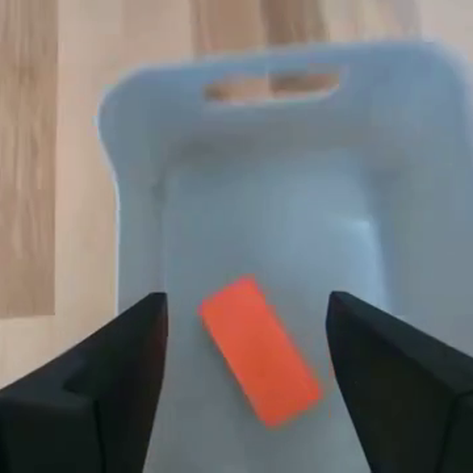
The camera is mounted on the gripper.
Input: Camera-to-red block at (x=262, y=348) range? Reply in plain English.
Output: Around 17.6 centimeters.
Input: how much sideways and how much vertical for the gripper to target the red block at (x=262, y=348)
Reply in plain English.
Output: You'd go 1.2 centimeters right and 4.9 centimeters down.
